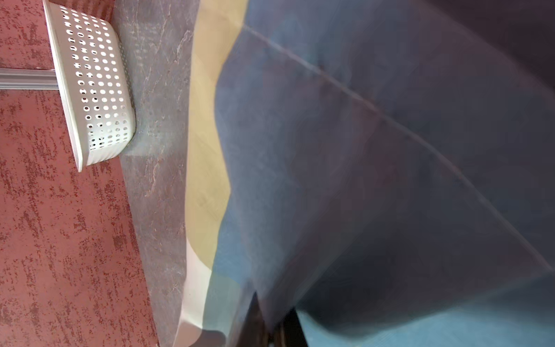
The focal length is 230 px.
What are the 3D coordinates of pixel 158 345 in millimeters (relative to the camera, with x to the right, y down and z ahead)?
(-350, 472, 683)

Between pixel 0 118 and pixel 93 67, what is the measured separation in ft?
1.315

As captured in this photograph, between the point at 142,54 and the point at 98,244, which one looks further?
the point at 98,244

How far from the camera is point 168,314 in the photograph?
0.496 m

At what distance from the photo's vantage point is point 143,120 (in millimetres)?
375

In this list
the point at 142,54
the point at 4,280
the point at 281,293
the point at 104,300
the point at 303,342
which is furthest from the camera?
the point at 104,300

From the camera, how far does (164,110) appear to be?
295mm

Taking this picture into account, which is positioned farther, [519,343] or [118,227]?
[118,227]

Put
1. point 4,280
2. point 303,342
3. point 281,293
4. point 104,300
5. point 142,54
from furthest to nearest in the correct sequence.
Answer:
point 104,300 > point 4,280 > point 142,54 > point 281,293 > point 303,342

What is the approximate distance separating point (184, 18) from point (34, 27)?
16.66 inches

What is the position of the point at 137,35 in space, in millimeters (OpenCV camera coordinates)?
(-198, -181, 322)

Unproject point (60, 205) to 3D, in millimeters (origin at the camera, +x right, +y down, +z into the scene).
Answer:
(-555, 77, 580)

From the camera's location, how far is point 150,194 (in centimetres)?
42.6

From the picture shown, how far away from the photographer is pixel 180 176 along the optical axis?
29.4 cm

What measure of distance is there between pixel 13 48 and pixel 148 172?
1.252ft

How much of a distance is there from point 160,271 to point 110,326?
34.3 cm

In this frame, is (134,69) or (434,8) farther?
(134,69)

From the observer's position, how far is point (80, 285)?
0.598 metres

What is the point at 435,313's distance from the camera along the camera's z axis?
9.2cm

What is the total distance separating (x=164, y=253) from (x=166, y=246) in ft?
0.071

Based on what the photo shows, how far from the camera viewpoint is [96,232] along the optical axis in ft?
2.047

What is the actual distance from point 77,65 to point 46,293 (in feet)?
1.796

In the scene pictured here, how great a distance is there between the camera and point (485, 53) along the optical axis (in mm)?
71
